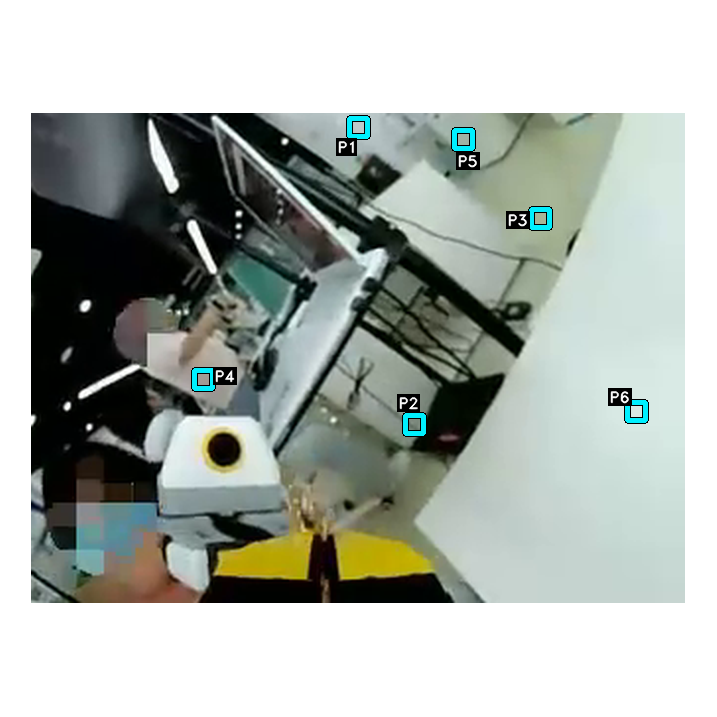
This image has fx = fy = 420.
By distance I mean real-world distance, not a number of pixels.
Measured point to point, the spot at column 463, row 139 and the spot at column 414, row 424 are 2.68 meters apart.
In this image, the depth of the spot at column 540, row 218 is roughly 2.11 meters.
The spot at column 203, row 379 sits 1.99 meters from the camera.
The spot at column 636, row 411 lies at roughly 0.27 meters from the camera.
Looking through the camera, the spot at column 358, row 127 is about 3.93 meters away.
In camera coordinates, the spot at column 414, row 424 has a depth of 1.89 meters.
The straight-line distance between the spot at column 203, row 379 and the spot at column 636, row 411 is 1.99 meters.
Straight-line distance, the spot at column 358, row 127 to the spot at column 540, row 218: 2.65 meters.
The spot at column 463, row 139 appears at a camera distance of 3.23 meters.
